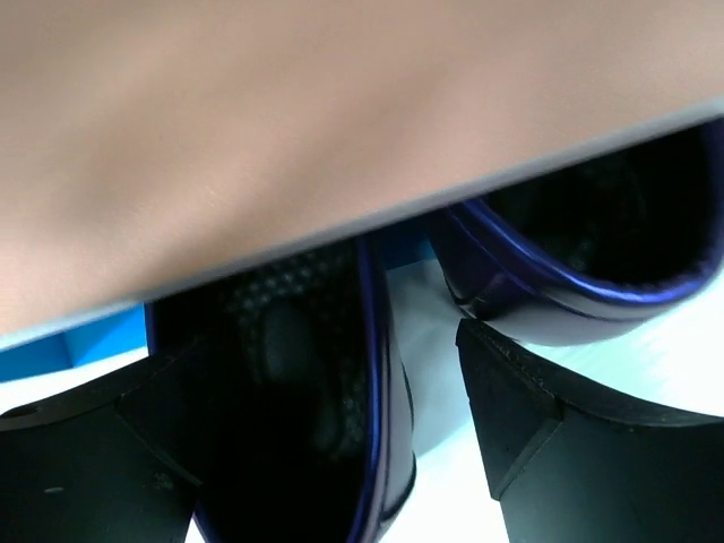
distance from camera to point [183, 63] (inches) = 3.0
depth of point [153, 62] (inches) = 3.0
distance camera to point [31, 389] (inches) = 9.5
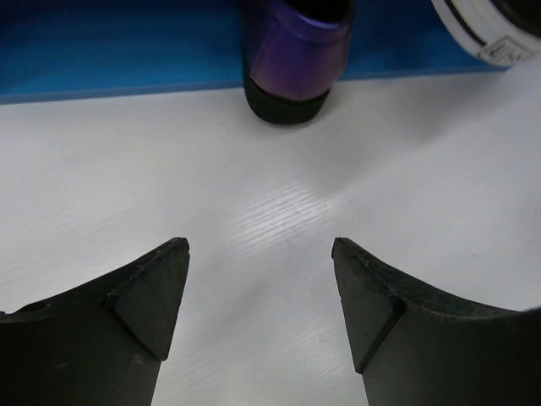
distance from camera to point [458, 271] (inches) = 11.9
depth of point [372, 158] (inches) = 12.1
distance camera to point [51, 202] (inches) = 10.0
